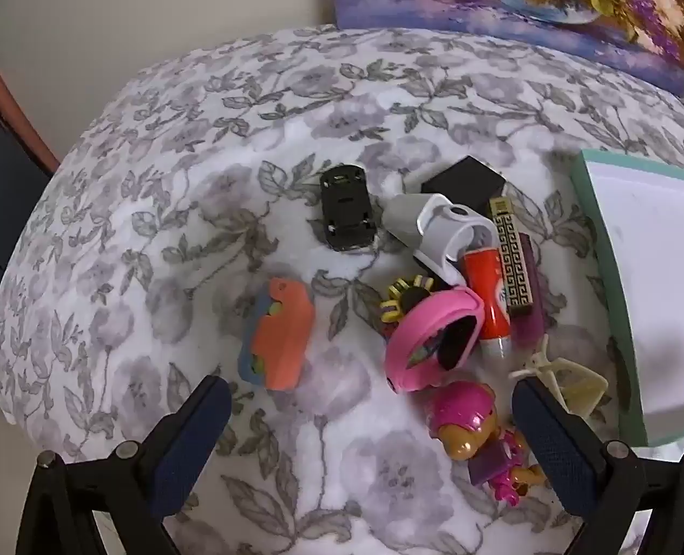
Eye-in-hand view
<question>In terms of distance to the camera, which is greater: point x=575, y=200 or point x=234, y=28?</question>
<answer>point x=234, y=28</answer>
<question>Estimate the distance between the camera and point x=149, y=336. (in mm) Leave out the unit.</question>
<answer>236</answer>
<question>Determine whether point x=624, y=416 is located at a distance greater than 280 mm from the camera. (Y/N)</question>
<answer>N</answer>
<question>Give me the range from the camera to point x=401, y=76. (in mm) Leave out the unit.</question>
<answer>319</answer>
<question>how far is it point x=234, y=28 to point x=575, y=200
(in mm) Leave out the unit.</question>
<answer>613</answer>
